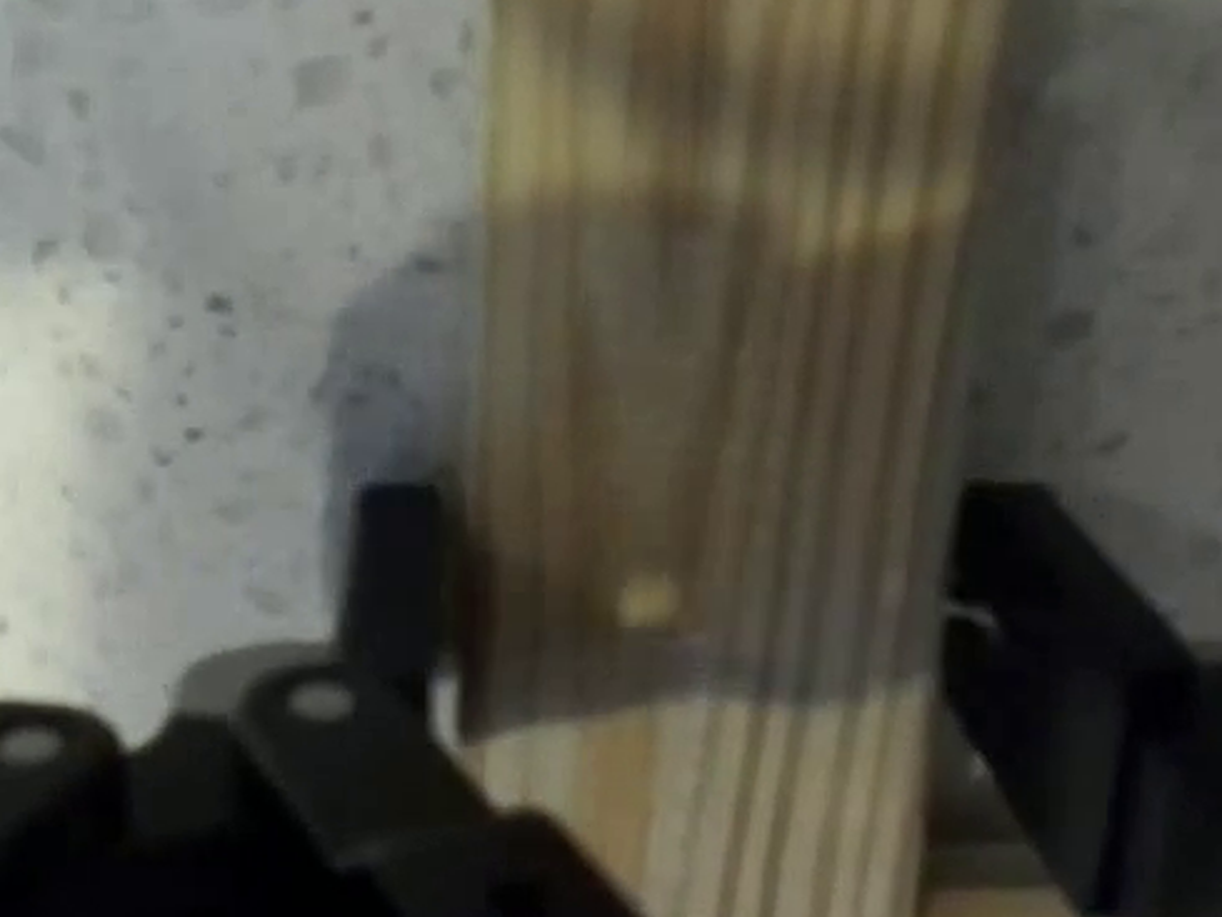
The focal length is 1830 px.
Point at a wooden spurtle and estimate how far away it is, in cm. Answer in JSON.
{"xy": [733, 108], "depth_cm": 15.0}
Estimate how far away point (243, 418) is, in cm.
16.1
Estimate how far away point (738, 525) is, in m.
0.16
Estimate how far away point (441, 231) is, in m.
0.16
